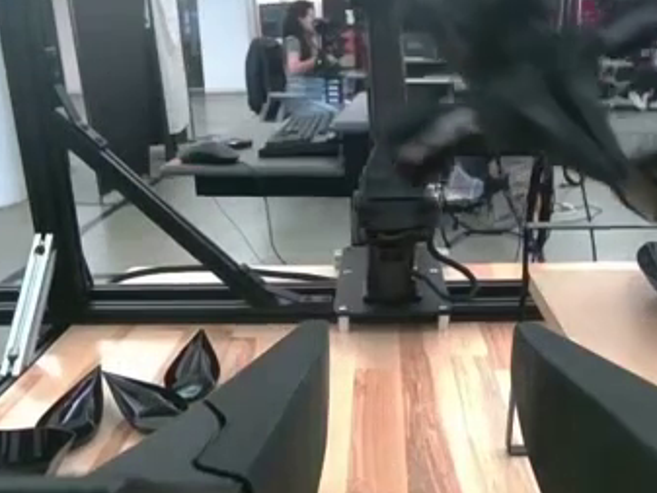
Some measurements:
> How far is the spot at (59,433) from me, looking through this camera? Tell me briefly.
49.2 cm or so.
> depth from camera for the spot at (147,291)
Answer in a sentence.
The depth is 79.0 cm.
> Depth estimate for the spot at (231,53), please. Tell me briefly.
Roughly 460.2 cm.
